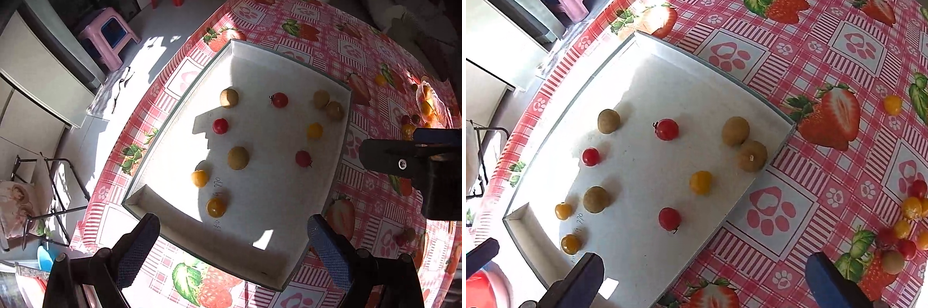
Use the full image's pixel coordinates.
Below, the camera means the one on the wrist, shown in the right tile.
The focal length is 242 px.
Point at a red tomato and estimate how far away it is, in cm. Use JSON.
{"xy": [666, 129], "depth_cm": 22.4}
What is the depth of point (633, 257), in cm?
23.0
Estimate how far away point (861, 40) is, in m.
0.222
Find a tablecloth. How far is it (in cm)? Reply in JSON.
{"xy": [827, 48], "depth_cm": 23.0}
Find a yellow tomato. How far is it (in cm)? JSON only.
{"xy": [570, 243], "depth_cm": 22.7}
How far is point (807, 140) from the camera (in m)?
0.222
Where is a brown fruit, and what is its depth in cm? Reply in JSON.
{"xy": [608, 122], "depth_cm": 23.5}
